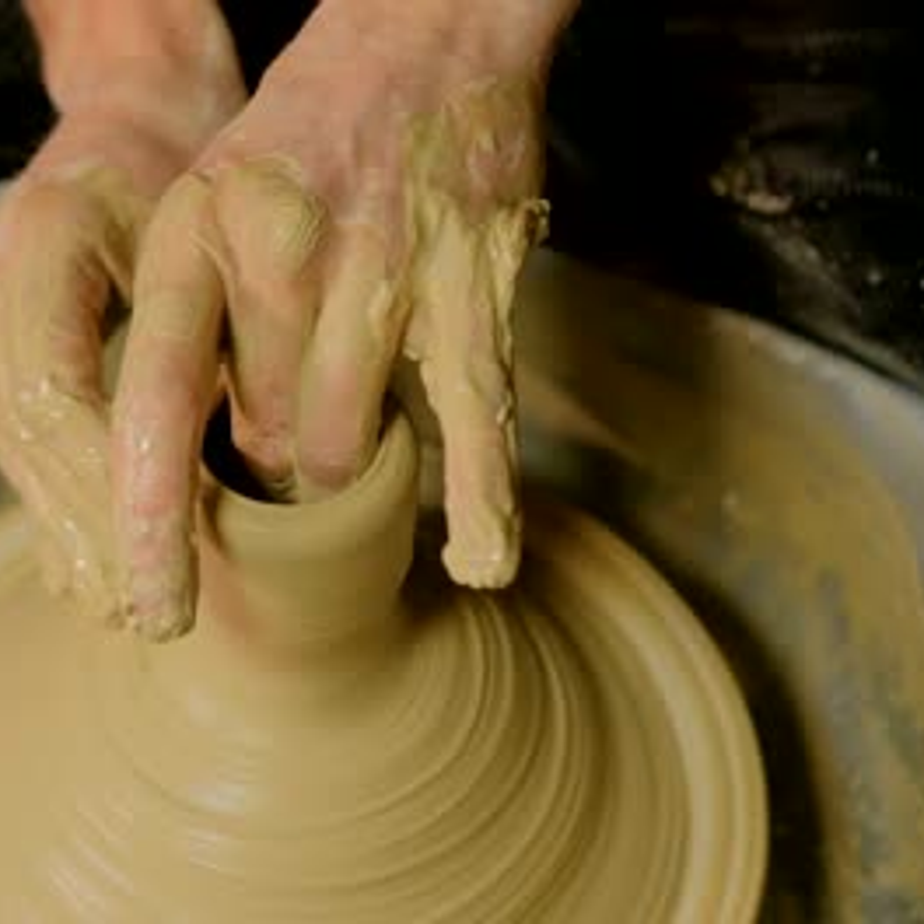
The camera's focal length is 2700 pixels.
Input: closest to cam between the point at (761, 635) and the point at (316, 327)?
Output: the point at (316, 327)
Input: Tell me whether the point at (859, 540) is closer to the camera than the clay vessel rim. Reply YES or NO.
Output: NO
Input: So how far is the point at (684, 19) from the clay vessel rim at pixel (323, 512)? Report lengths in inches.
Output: 13.7in
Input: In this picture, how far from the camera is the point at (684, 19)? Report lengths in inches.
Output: 36.5in
